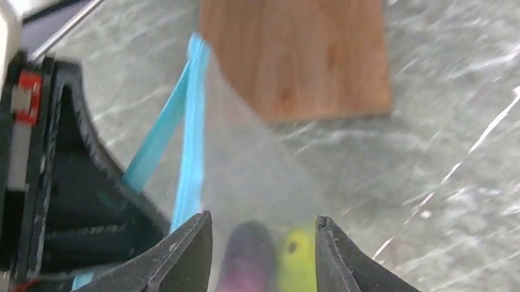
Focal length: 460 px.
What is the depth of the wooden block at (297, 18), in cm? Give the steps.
Actual span: about 22.0 cm
Edge pixels: (199, 28), (383, 11)
Span in the image = sqrt((383 - 199)^2 + (28 - 11)^2) = 185 px
Distance = focal length * actual span / span in the image = 460 * 22.0 / 185 = 54.7 cm
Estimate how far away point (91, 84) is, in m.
0.59
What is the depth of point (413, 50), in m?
0.50
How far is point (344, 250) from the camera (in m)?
0.11
